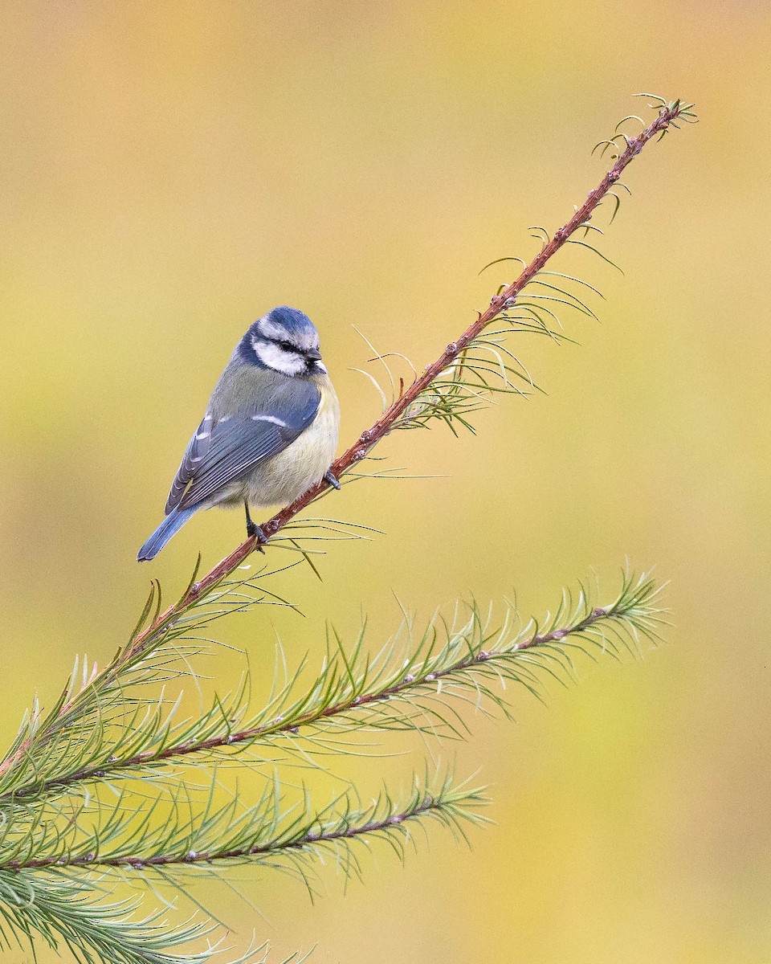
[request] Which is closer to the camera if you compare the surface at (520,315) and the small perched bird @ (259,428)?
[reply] the surface at (520,315)
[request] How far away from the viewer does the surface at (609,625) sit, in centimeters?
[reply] approximately 38.1 cm
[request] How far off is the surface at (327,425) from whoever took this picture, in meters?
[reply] approximately 0.571 m
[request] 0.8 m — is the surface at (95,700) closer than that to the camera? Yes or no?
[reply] yes
